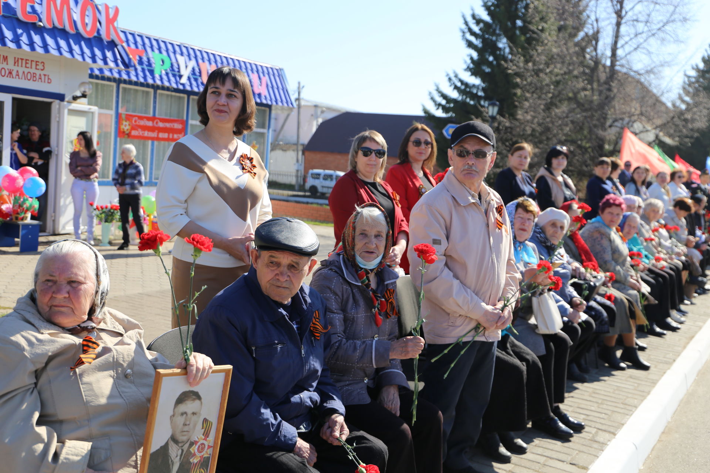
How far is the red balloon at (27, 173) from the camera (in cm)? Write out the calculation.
Edges: (19, 174), (36, 170)
Physical size ~ 29.8 cm
Apparent size = sqrt((36 - 19)**2 + (174 - 170)**2) = 17 px
Focal length ~ 630 px
Depth = focal length * physical size / apparent size = 630 * 29.8 / 17 = 1104.4 cm
